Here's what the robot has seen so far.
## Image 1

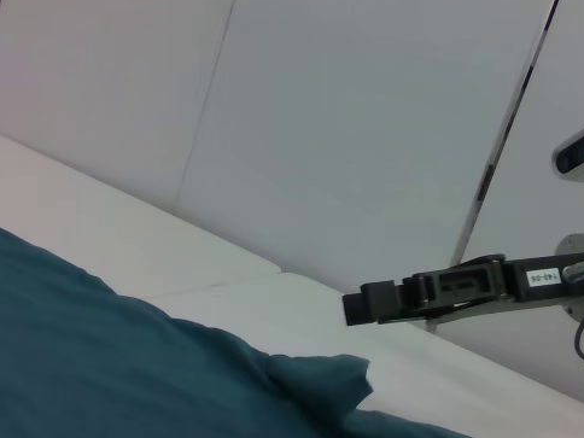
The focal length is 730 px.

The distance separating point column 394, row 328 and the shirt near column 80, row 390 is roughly 41 cm.
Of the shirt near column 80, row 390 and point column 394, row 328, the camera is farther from point column 394, row 328.
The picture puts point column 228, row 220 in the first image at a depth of 92 cm.
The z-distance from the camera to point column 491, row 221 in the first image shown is 78 cm.
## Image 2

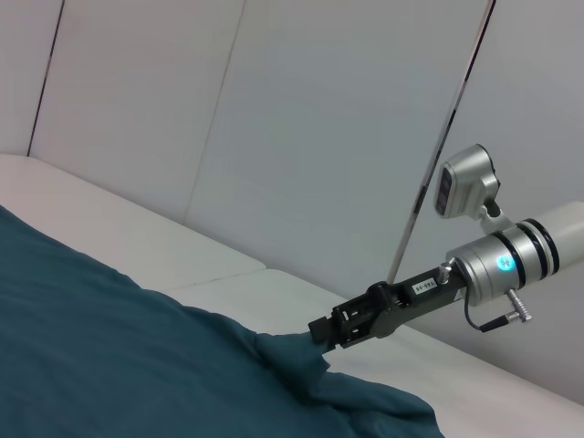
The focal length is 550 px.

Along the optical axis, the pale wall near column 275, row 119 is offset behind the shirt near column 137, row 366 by 42 cm.
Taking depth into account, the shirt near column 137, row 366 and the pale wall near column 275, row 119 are 52 cm apart.
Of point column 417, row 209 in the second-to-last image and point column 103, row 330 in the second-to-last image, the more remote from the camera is point column 417, row 209 in the second-to-last image.
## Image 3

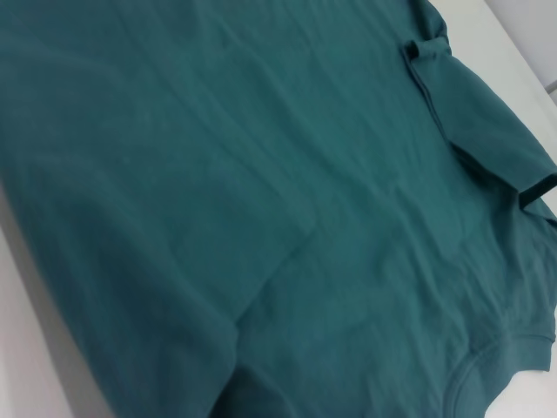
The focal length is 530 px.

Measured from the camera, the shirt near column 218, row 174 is 26 cm away.
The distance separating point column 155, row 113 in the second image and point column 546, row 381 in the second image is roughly 73 cm.
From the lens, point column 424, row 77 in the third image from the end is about 80 cm away.
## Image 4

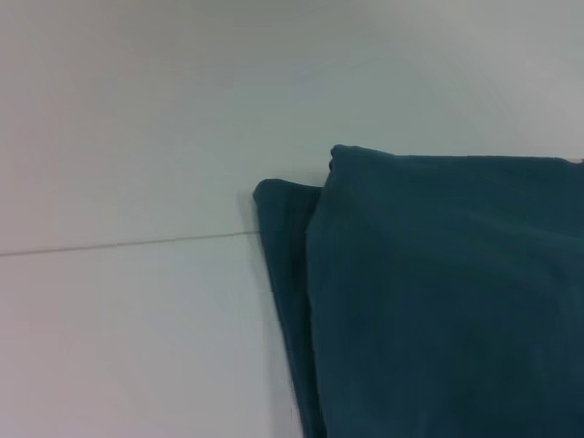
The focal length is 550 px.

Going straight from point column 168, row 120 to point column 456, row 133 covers 22 cm.
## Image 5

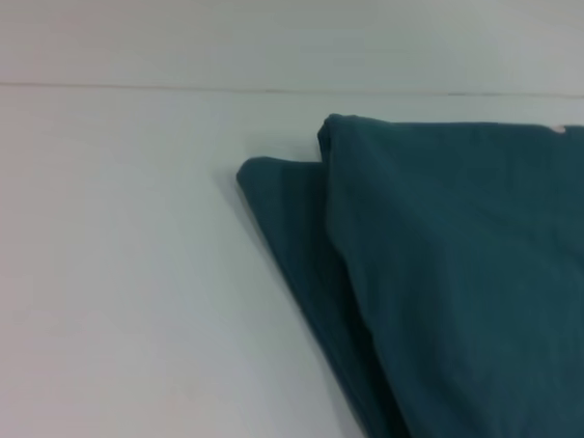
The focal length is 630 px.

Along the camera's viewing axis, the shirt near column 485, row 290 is 27 cm out.
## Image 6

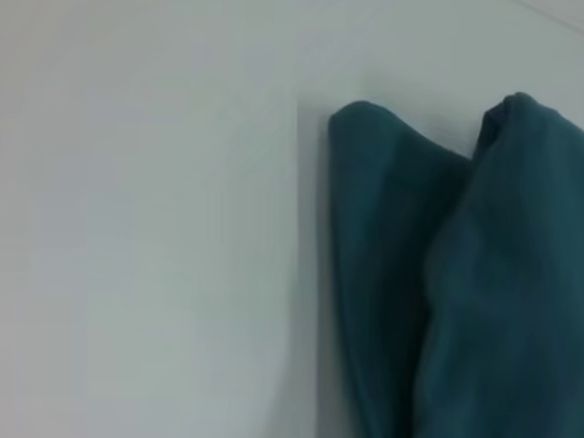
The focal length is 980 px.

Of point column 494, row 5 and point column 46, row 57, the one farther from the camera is point column 494, row 5.
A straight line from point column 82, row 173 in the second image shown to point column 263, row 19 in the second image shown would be 45 cm long.
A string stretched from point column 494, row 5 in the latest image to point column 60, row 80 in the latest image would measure 20 cm.
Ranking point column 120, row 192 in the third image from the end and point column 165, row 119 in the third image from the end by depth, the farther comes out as point column 165, row 119 in the third image from the end.
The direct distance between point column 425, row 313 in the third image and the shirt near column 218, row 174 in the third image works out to 15 cm.
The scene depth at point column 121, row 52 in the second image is 99 cm.
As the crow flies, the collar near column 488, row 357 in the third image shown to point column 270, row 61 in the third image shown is 23 cm.
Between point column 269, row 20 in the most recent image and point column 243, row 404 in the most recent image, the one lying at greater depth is point column 269, row 20 in the most recent image.
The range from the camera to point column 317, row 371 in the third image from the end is 24 cm.
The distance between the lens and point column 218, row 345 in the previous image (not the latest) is 25 cm.
